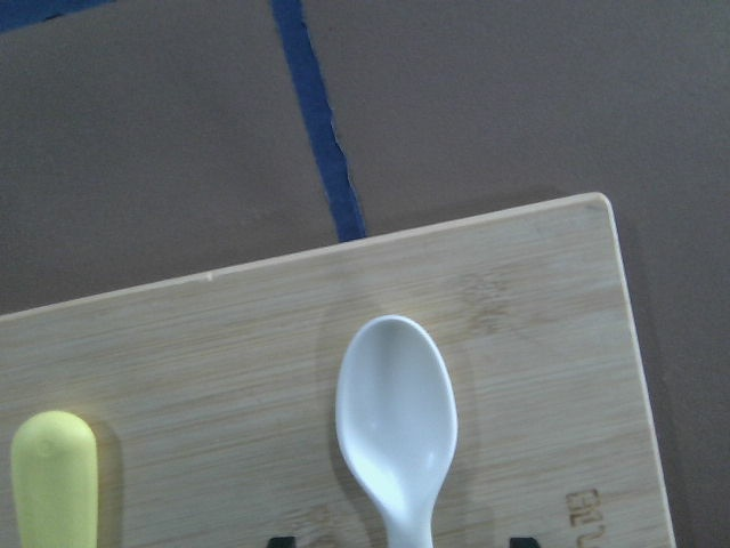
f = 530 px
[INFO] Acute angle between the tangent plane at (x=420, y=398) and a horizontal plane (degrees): 8
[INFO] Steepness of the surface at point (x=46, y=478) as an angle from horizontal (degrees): 5
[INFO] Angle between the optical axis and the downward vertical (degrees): 2
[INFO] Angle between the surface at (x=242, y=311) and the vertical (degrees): 89
